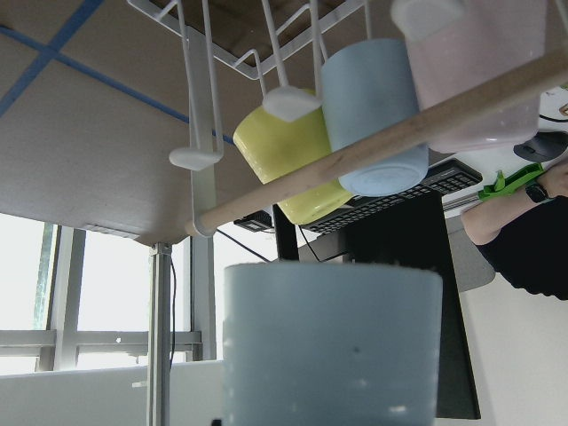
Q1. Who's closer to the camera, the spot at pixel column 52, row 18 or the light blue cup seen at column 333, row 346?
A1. The light blue cup seen at column 333, row 346.

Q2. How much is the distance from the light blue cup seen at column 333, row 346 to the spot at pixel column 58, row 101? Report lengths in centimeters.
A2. 42.0 cm.

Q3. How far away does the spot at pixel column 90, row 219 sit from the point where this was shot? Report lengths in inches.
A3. 27.5 in.

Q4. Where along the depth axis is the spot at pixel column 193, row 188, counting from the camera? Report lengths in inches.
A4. 11.1 in.

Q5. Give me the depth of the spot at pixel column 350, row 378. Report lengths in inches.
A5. 3.5 in.

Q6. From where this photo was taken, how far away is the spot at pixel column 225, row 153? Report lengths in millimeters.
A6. 533 mm.

